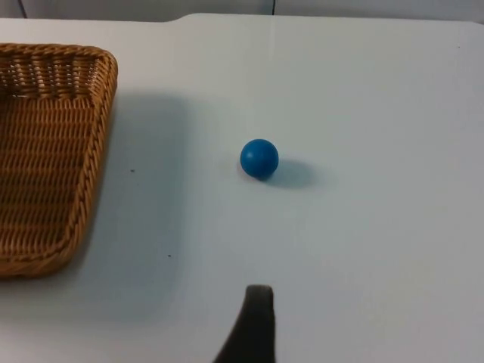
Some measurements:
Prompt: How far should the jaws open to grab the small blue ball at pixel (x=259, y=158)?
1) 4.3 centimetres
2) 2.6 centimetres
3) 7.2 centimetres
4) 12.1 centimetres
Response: 1

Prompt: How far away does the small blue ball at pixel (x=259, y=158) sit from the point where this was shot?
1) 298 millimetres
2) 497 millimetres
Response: 2

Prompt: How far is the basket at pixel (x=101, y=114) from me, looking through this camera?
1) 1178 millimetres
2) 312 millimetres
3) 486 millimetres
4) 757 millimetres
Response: 3

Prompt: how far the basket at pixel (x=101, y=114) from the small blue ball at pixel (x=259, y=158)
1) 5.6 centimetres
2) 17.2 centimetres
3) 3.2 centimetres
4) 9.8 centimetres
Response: 2

